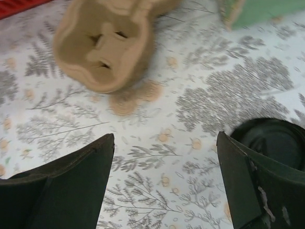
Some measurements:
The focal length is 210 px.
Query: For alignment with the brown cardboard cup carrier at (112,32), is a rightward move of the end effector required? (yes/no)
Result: no
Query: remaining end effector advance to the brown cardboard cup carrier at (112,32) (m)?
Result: 0.169 metres
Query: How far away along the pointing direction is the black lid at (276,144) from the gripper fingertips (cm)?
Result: 4.8 centimetres
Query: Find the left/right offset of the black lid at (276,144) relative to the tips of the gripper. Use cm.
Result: 13.3 centimetres to the right
